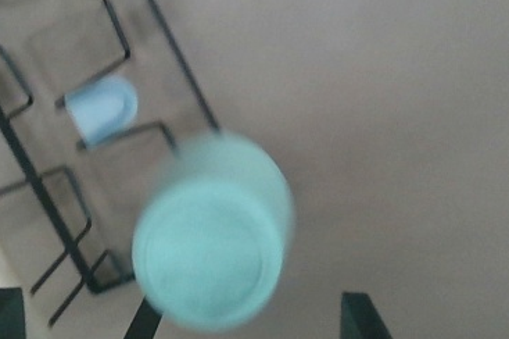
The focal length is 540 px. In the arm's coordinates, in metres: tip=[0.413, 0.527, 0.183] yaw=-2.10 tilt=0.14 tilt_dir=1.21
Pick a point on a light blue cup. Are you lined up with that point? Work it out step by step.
Light blue cup: at (214, 229)
Spot straight below the gripper: (213, 234)
Offset right in the picture ≈ 0.000 m
Offset up in the picture ≈ 0.001 m
Picture right, in the arm's axes = (cos(yaw), sin(yaw)) = (cos(-2.10), sin(-2.10)) = (-0.505, -0.863)
Picture up, in the arm's axes = (-sin(yaw), cos(yaw)) = (0.863, -0.505)
Move = offset right × picture right + offset up × picture up = 0.000 × (-0.505, -0.863) + 0.001 × (0.863, -0.505) = (0.001, -0.001) m
Target = tip + move = (0.413, 0.527) + (0.001, -0.001) = (0.414, 0.526) m
Length of the move = √(0.001² + (-0.001)²) = 0.001 m
Lined up (within 0.02 m)? 0.001 < 0.02, so yes
